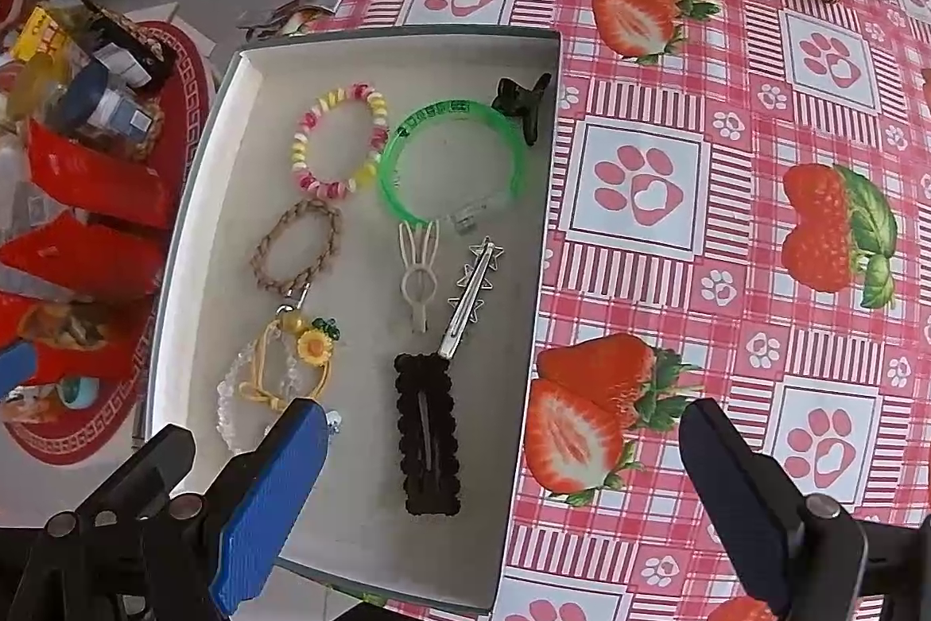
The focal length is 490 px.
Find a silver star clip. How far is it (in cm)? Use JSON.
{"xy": [469, 299], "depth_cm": 23.4}
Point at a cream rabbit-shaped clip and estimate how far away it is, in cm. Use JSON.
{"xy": [419, 278], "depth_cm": 24.5}
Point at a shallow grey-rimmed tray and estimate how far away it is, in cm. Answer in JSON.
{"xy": [195, 240], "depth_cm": 25.3}
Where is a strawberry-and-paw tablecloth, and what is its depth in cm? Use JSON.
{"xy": [752, 175], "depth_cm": 24.1}
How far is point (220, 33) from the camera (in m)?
0.975
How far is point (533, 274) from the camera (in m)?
0.238
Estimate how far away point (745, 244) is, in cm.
23.4
